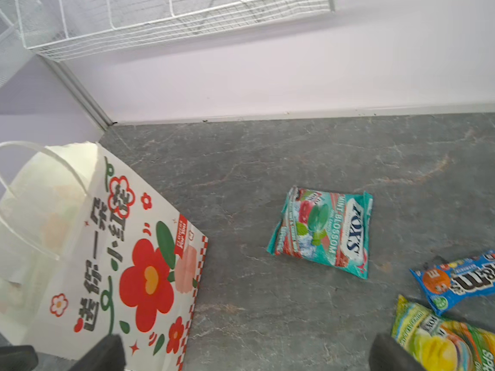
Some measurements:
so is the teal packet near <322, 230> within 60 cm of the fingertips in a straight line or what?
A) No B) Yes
B
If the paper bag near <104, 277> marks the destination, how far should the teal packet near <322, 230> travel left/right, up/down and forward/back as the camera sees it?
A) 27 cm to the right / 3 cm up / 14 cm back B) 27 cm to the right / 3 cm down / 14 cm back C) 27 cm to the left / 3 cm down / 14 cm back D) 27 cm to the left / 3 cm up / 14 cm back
C
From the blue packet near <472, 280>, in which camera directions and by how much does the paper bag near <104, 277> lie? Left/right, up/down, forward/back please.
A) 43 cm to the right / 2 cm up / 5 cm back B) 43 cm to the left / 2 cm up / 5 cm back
B
